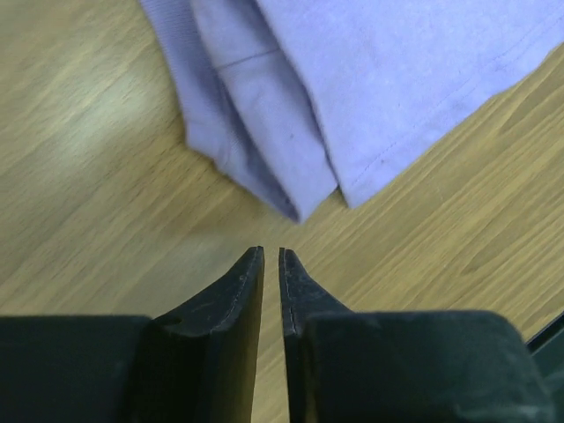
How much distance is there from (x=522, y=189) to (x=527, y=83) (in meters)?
0.065

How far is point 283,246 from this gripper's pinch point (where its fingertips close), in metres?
0.034

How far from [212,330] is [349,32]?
129 mm

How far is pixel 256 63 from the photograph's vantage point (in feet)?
0.433

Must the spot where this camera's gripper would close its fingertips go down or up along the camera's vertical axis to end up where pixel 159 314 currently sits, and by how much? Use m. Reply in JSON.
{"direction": "down", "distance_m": 0.035}

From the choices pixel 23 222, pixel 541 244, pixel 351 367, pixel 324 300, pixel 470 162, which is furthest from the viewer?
pixel 541 244

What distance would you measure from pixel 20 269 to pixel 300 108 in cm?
14.3

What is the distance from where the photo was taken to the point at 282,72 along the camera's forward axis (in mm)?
136

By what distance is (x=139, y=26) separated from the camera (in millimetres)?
131

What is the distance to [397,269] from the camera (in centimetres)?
21.0

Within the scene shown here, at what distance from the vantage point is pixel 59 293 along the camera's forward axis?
0.530 feet

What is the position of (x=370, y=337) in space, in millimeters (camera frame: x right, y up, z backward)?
(8, -11, -32)

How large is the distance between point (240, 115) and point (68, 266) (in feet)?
0.346

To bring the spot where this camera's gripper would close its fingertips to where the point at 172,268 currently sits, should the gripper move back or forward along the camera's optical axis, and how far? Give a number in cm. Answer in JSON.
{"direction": "forward", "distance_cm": 2.2}

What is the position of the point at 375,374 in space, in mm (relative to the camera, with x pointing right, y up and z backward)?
(8, -14, -30)

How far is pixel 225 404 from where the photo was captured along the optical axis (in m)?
0.070

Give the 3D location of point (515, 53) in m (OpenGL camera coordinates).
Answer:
(0.117, 0.083, -0.174)

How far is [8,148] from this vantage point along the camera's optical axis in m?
0.135

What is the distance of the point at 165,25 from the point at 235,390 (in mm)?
131

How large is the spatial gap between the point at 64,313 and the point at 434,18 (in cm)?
22.1

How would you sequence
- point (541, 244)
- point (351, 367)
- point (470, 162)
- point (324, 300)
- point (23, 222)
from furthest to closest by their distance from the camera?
1. point (541, 244)
2. point (470, 162)
3. point (23, 222)
4. point (324, 300)
5. point (351, 367)

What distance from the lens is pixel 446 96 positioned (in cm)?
16.9

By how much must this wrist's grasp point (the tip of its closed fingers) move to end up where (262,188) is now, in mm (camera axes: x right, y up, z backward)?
(-5, 29, -11)

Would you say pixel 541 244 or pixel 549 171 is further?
pixel 541 244

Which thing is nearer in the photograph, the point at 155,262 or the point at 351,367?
the point at 351,367

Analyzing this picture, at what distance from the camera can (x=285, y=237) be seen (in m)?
0.182

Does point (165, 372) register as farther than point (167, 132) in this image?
No
